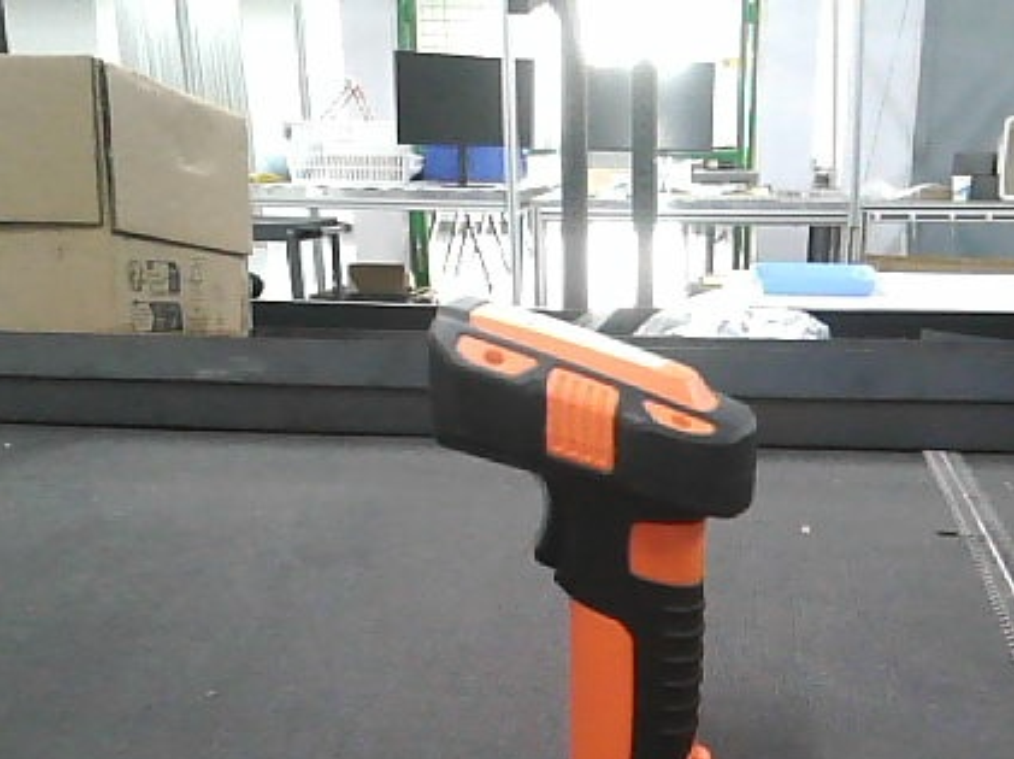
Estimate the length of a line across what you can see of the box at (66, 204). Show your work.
Actual span ~ 21.8 cm
Endpoints: (66, 56), (66, 331)
Span in pixels = 331 - 56 = 275 px
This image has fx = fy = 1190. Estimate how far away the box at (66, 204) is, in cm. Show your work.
Distance = focal length * actual span / span in pixels = 1190 * 21.8 / 275 = 94.3 cm
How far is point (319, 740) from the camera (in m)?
0.491
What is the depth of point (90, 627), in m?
0.604
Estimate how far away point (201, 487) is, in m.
0.838
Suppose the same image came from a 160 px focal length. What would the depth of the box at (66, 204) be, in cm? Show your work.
Distance = focal length * actual span / span in pixels = 160 * 21.8 / 275 = 12.7 cm
